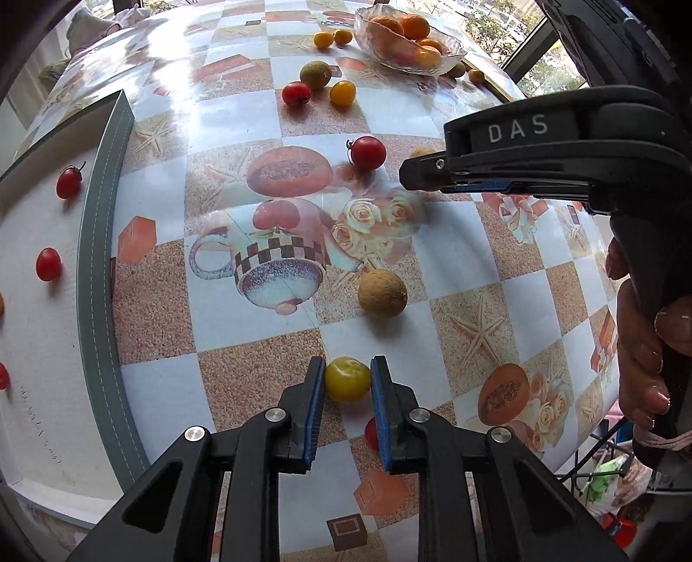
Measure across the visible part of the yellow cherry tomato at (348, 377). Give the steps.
True span ≈ 2.1 cm
Opposite edges: (348, 356), (348, 402)
Span in pixels = 402 − 356 = 46 px
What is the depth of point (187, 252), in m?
0.127
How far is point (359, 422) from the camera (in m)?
0.130
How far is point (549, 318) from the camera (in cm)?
17.9
